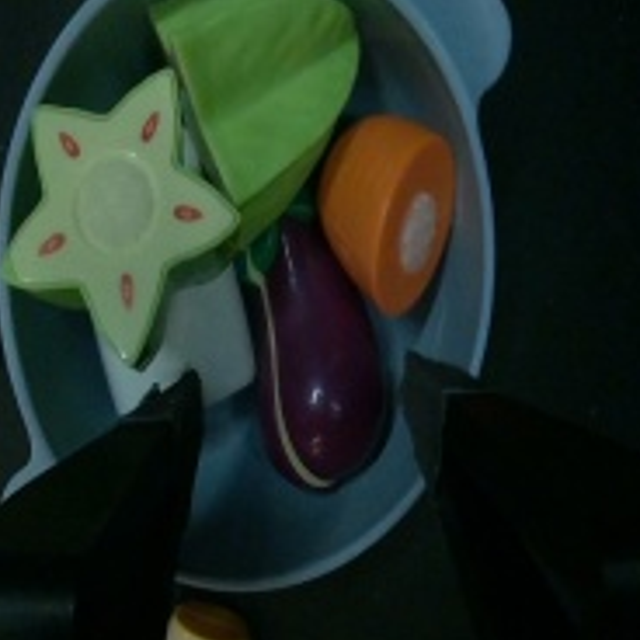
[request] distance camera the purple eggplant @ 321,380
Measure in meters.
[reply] 0.159
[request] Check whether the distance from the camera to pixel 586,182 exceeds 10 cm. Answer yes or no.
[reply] yes
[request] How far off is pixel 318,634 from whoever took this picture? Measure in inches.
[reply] 7.8
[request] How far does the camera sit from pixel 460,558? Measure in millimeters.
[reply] 118
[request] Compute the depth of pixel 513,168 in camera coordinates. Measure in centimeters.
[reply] 19.9
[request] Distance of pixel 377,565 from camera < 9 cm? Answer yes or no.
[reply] no
